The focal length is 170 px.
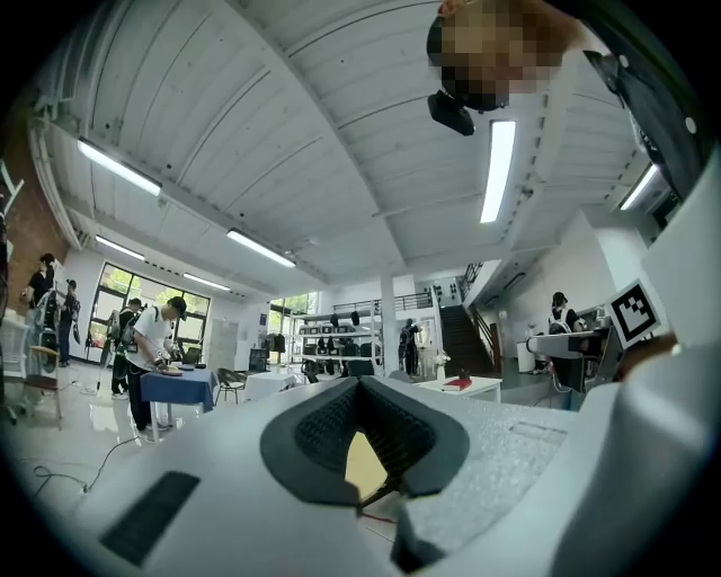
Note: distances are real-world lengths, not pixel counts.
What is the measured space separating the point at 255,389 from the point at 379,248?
3194 mm

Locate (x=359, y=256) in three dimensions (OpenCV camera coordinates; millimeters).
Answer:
(-15, -654, 3269)

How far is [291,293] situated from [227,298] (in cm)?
234.8

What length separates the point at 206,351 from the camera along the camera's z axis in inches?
152.57

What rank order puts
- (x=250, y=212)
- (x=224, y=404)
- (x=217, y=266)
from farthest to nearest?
(x=217, y=266), (x=224, y=404), (x=250, y=212)

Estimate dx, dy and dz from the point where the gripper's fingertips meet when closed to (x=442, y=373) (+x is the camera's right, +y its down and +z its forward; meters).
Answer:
(0.783, 0.761, 1.355)

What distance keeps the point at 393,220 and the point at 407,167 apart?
2.769ft

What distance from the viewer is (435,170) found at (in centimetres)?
151.9

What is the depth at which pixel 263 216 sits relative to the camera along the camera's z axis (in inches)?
83.10

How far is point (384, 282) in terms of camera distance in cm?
349.0

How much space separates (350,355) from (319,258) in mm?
2011

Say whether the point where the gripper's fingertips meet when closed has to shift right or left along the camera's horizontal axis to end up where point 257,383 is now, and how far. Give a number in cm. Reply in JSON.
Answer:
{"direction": "left", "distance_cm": 166.1}

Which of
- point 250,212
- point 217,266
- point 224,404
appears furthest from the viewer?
point 217,266

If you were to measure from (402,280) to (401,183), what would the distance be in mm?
6999

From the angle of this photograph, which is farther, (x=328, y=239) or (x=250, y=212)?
(x=328, y=239)

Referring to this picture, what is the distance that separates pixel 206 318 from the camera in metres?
4.25

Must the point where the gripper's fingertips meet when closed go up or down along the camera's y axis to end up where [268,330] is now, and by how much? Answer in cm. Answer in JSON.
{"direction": "down", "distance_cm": 140.6}

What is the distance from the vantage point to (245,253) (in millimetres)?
2918

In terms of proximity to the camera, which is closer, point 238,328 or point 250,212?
point 250,212

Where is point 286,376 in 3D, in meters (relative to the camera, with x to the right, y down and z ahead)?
(-1.263, 1.490, 2.590)

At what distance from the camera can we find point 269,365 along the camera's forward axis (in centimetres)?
583.6

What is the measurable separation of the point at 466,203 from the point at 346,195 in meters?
1.57

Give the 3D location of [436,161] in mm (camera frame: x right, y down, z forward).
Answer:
(775, -1314, 1413)

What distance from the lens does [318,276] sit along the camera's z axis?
12.543 ft

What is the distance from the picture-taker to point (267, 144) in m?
1.20

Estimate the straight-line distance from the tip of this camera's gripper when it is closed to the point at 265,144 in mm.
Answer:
2018

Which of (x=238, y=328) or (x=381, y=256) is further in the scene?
(x=238, y=328)
